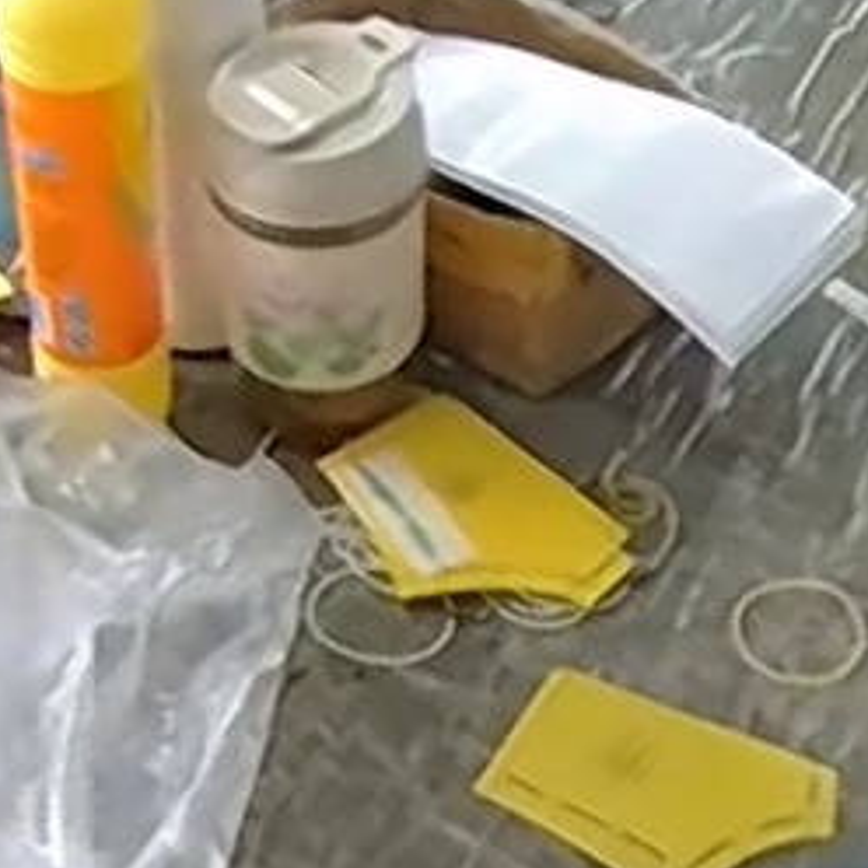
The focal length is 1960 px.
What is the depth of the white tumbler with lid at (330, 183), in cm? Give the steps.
Edges: (302, 24), (337, 394)
Real size ~ 14.3 cm
Size in pixels = sqrt((337 - 302)**2 + (394 - 24)**2) = 372 px
Depth = focal length * real size / size in pixels = 1960 * 14.3 / 372 = 75.3 cm
